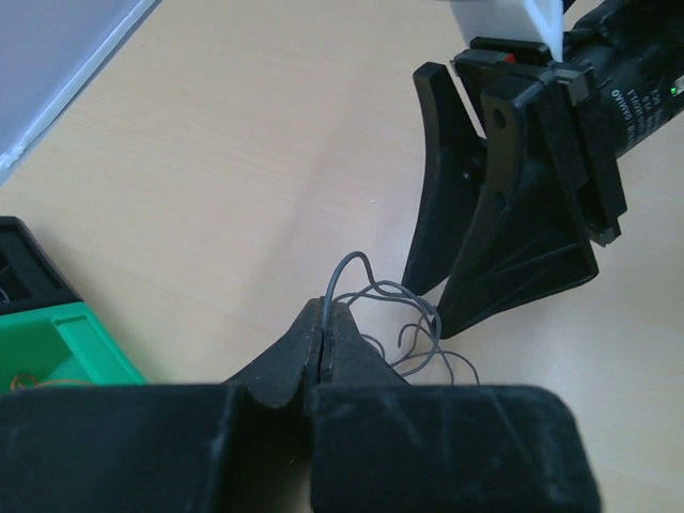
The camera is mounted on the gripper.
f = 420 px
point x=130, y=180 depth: 16 in
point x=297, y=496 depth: 3 in
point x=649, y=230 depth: 13 in
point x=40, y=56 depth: 18 in
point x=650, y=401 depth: 11 in
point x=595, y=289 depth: 12 in
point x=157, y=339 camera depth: 13 in
